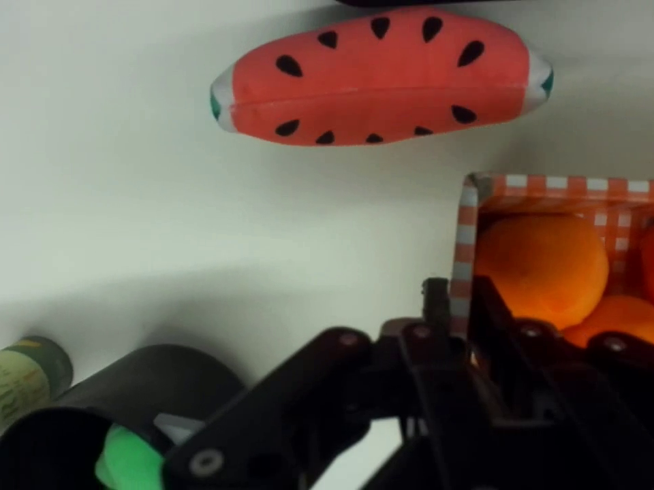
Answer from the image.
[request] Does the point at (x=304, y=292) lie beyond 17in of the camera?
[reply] No.
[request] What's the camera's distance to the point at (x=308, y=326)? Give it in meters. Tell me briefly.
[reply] From the lens, the point at (x=308, y=326) is about 0.287m away.
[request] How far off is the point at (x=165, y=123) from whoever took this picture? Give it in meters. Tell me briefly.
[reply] From where the picture was taken, the point at (x=165, y=123) is about 0.277m away.
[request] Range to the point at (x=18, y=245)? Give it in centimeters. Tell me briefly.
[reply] The estimated depth of the point at (x=18, y=245) from the camera is 31.7cm.
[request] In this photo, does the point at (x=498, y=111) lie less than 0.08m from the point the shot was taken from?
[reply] No.
